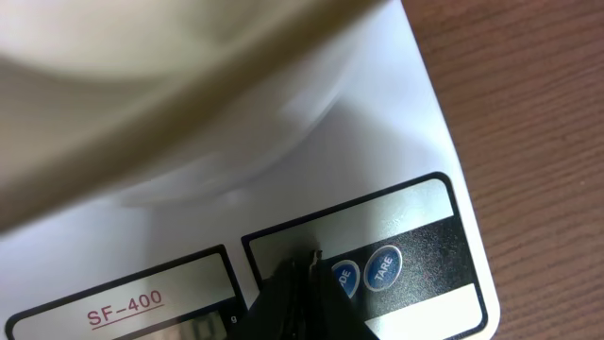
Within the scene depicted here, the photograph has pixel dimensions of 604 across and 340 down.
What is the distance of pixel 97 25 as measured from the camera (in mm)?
101

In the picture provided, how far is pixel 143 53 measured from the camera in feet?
0.33

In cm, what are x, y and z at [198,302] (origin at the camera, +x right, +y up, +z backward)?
(-3.2, -4.1, -9.3)

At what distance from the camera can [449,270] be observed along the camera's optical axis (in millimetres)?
98

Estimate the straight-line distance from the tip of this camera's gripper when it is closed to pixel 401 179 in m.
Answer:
0.04

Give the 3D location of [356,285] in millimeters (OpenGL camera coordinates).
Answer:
(16, -36, -96)

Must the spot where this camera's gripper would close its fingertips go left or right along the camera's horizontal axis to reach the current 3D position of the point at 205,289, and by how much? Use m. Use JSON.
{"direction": "left", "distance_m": 0.029}

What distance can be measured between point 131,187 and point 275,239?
0.05 m

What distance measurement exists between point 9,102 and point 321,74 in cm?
10.1

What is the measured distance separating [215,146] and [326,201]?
37mm

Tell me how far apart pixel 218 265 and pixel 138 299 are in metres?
0.03

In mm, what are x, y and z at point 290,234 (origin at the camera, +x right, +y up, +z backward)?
(-4, -20, -94)

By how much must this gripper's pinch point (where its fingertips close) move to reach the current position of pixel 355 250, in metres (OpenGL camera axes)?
(0.017, 0.009, -0.001)

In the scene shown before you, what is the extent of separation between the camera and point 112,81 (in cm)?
9.9

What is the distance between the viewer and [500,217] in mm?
116

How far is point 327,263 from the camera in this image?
95 millimetres

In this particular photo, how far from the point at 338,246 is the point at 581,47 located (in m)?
0.13

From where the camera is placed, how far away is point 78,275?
91mm

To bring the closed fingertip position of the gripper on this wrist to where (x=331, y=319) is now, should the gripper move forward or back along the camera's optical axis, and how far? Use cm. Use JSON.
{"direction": "back", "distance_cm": 3.6}

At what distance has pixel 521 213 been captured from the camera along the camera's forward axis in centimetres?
11.6

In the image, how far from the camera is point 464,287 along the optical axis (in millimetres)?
98

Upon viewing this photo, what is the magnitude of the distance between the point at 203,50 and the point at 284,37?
1.03 inches
